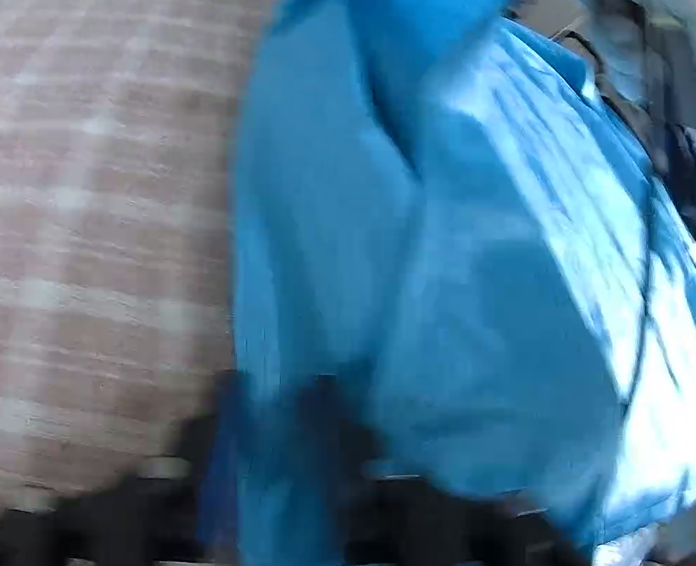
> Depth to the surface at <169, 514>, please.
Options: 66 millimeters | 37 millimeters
66 millimeters
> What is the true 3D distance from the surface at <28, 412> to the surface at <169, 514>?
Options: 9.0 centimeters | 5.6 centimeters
5.6 centimeters
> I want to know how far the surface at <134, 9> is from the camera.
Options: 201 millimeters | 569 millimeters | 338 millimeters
201 millimeters
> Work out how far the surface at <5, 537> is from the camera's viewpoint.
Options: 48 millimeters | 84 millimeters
48 millimeters
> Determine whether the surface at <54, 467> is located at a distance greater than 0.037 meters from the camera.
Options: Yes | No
Yes
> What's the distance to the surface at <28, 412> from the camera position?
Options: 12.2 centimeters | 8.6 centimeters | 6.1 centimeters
8.6 centimeters
